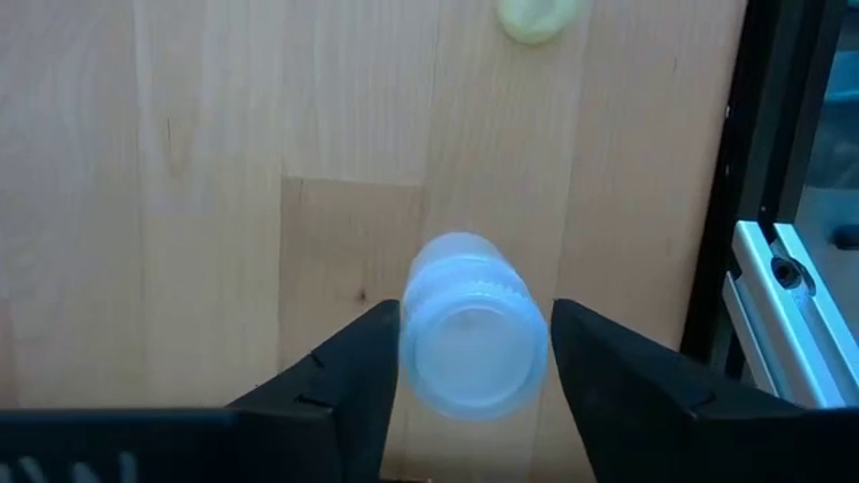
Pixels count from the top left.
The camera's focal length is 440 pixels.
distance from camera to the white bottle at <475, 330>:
9 centimeters.
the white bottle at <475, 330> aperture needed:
3 centimeters.
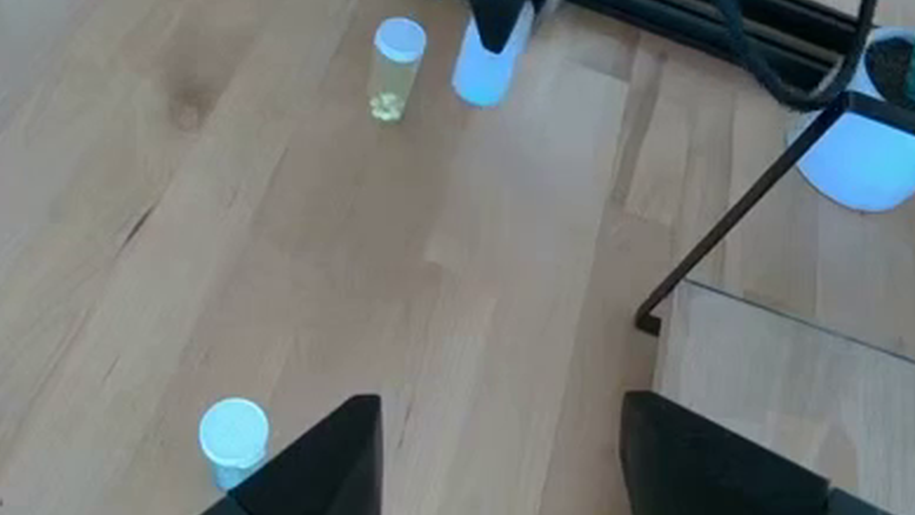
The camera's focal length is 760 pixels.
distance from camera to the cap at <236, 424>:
30 centimeters.
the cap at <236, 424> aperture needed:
3 centimeters.
